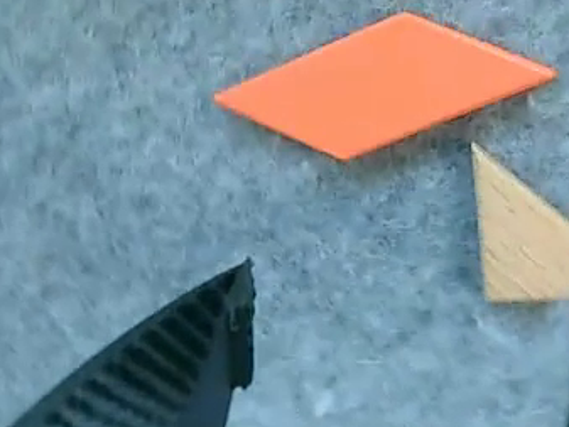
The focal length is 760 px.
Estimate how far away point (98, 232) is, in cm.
20.4
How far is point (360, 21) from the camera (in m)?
0.17
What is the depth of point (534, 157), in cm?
16.9
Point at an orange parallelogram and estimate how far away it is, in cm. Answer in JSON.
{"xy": [384, 81], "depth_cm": 16.6}
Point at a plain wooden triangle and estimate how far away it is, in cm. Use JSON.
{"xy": [527, 237], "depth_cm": 16.4}
